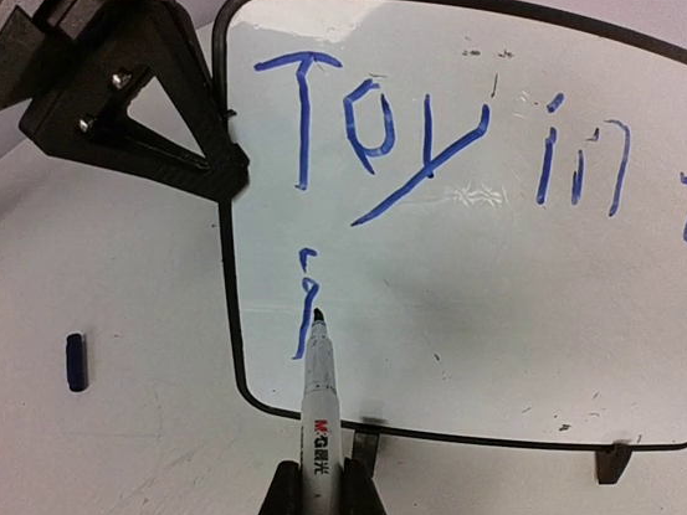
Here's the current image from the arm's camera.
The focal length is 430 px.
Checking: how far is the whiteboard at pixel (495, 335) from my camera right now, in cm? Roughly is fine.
roughly 19 cm
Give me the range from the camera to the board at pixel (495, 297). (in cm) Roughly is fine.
roughly 18 cm
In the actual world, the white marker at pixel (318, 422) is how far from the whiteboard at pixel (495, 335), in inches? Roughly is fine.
roughly 5 in
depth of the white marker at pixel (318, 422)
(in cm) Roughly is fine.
roughly 10 cm
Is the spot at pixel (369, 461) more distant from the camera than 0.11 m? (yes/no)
yes
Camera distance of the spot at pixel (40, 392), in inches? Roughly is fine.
roughly 10 in
